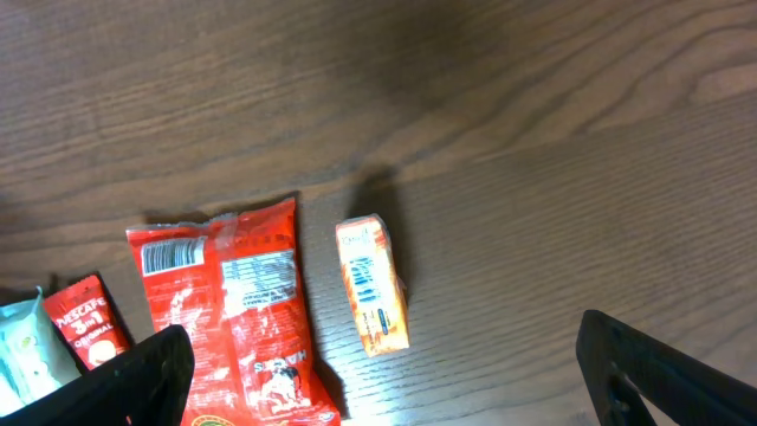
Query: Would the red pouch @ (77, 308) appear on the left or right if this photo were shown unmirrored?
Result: Left
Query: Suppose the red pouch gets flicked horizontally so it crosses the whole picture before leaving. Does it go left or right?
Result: Right
